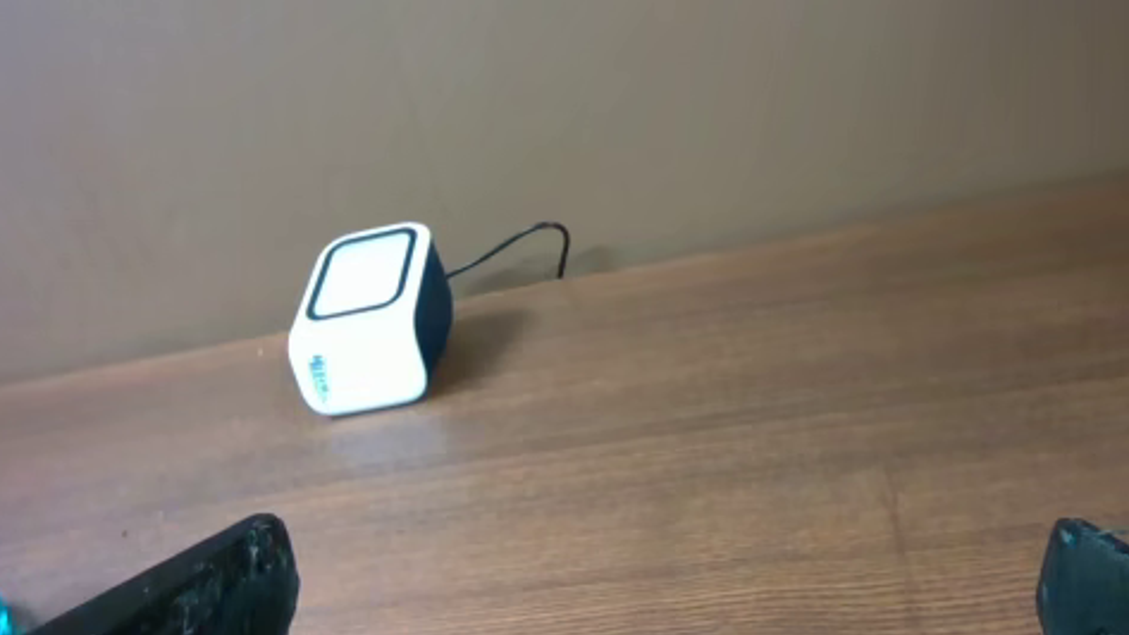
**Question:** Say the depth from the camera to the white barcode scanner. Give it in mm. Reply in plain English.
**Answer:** The white barcode scanner sits 509mm from the camera.

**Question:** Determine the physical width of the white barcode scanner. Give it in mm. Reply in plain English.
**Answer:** Measured across, the white barcode scanner comes to 112mm.

